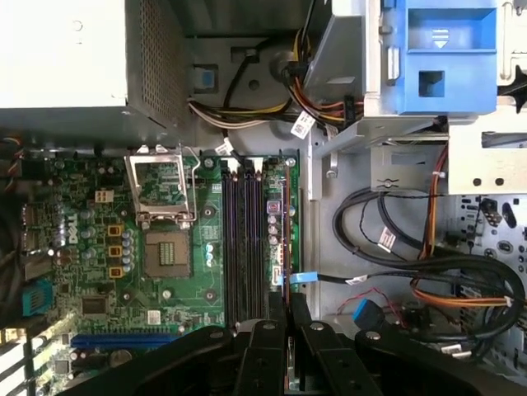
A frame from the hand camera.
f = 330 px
will need to grip the open CPU socket, how wide is it
(in cm) Format: JSON
Answer: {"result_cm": 3.9}
For the log: distance between the power supply at [75, 58] and the open CPU socket at [169, 252]? (in cm) Format: JSON
Answer: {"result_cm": 18.2}
Find the depth of the power supply. (in cm) Format: JSON
Answer: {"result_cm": 14.3}
Find the distance between the open CPU socket and the camera. (in cm) Format: JSON
Answer: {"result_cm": 28.9}
